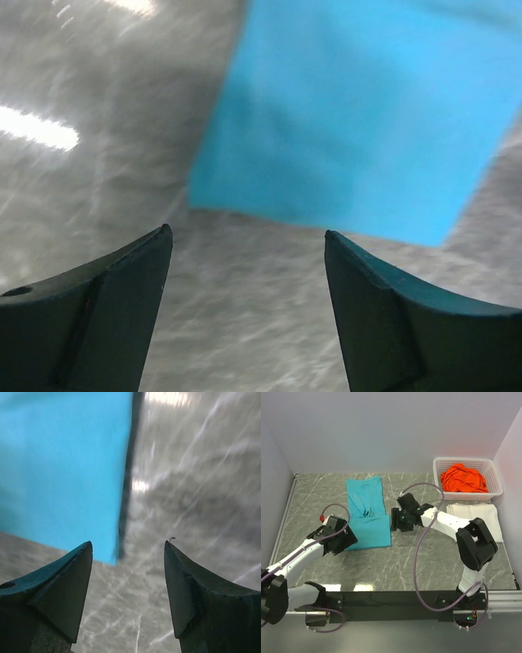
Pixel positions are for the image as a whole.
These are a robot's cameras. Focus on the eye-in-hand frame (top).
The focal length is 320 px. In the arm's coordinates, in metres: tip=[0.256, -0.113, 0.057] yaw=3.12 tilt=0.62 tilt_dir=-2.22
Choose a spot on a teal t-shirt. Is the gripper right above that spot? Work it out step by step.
Teal t-shirt: at (359, 123)
Going straight down, the gripper lands at: (219, 199)
Offset right in the image ≈ 0.083 m
Offset up in the image ≈ 0.043 m
Image right, in the arm's axes = (cos(yaw), sin(yaw)) = (cos(3.12), sin(3.12)) = (-1.000, 0.022)
Image up, in the arm's axes = (-sin(yaw), cos(yaw)) = (-0.022, -1.000)
Move = offset right × image right + offset up × image up = 0.083 × (-1.000, 0.022) + 0.043 × (-0.022, -1.000) = (-0.084, -0.041) m
New position = tip + move = (0.256, -0.113) + (-0.084, -0.041) = (0.172, -0.154) m
Distance to move = √((-0.084)² + (-0.041)²) = 0.093 m
Lined up (within 0.02 m)? 0.093 ≥ 0.02, so no
